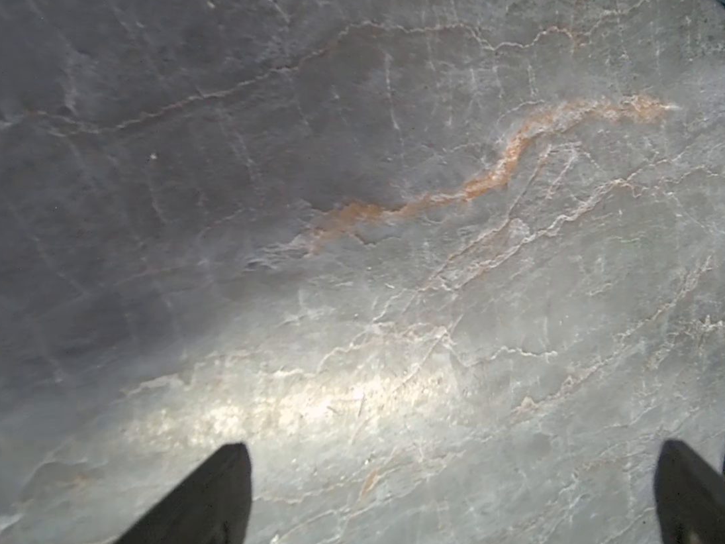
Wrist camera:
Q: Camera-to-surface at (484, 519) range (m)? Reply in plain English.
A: The camera is separated from the surface at (484, 519) by 0.190m.
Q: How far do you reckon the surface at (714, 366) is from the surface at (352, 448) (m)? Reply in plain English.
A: Going straight from the surface at (714, 366) to the surface at (352, 448) covers 0.211m.
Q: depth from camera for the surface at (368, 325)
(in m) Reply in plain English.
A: From the lens, the surface at (368, 325) is about 0.152m away.
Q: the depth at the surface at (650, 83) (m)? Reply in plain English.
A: The distance from the camera to the surface at (650, 83) comes out to 0.170m.
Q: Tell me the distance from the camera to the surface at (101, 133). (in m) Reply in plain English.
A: In this image, the depth of the surface at (101, 133) is roughly 0.117m.
